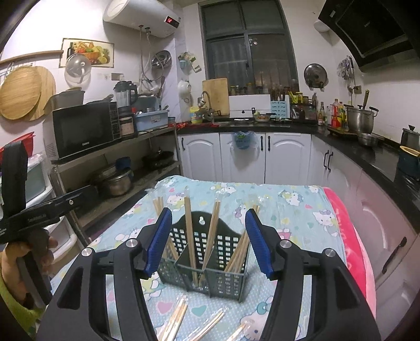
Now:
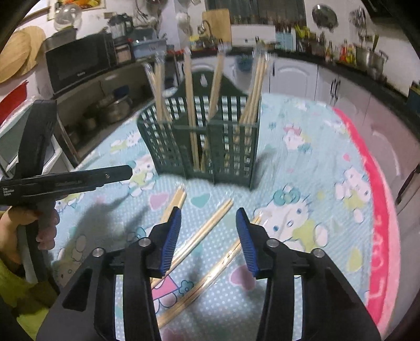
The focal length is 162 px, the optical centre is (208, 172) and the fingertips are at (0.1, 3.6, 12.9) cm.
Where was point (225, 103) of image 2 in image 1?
[220, 239]
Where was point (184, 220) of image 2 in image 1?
[186, 325]
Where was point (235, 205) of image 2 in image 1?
[226, 315]
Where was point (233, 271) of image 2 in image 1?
out of view
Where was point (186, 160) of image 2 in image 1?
[187, 281]
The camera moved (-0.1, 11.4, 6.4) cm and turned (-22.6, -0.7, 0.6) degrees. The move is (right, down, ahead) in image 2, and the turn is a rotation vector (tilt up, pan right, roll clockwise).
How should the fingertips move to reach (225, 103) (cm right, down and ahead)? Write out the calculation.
Same point in image 1: (220, 239)
Lens distortion: too large to triangulate
Estimated depth ≈ 23.3 cm
Right of the camera ≈ 2.6 cm
Down from the camera ≈ -10.7 cm
Offset = (right, down, depth) - fingertips = (2.6, -10.7, 23.3) - (0.1, 3.6, 12.9) = (2.5, -14.3, 10.4) cm
Between the fingers? no
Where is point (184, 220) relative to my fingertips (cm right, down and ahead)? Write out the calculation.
Same point in image 1: (186, 325)
Lens distortion: too large to triangulate
Estimated depth ≈ 21.3 cm
Right of the camera ≈ -3.3 cm
Down from the camera ≈ 6.7 cm
Offset = (right, down, depth) - fingertips = (-3.3, 6.7, 21.3) - (0.1, 3.6, 12.9) = (-3.4, 3.1, 8.4) cm
Between the fingers? no
